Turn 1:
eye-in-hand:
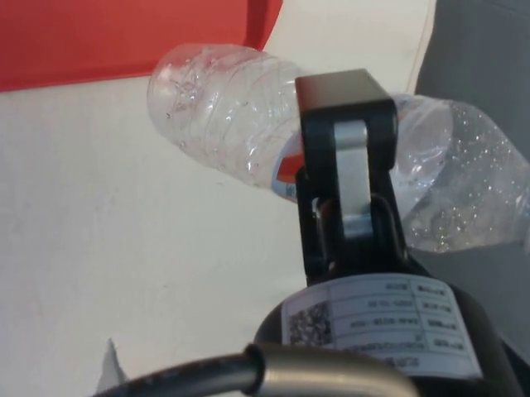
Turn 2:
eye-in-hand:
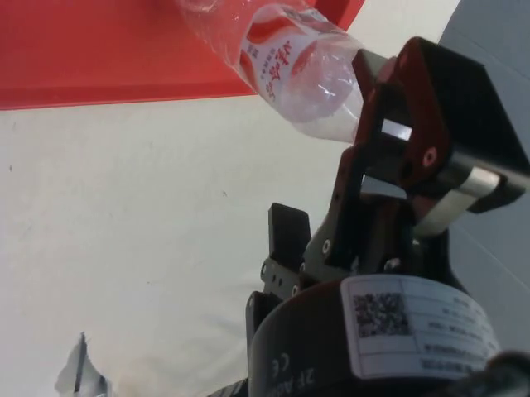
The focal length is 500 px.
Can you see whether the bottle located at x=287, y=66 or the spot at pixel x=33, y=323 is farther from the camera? spot at pixel x=33, y=323
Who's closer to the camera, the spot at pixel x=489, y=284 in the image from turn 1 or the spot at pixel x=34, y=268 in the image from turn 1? spot at pixel x=34, y=268 in the image from turn 1
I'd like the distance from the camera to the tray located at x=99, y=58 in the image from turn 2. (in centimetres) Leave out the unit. 39.6
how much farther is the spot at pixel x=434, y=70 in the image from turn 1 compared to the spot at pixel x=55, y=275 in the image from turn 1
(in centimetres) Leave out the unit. 63.6
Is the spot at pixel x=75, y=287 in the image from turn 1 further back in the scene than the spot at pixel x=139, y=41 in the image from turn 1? yes
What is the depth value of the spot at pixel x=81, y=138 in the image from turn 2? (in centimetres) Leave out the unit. 44.2
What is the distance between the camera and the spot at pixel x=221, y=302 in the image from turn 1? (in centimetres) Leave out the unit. 74.2
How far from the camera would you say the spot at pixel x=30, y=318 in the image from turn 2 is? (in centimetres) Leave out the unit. 57.4
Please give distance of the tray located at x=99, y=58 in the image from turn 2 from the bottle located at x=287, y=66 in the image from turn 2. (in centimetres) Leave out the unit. 17.6
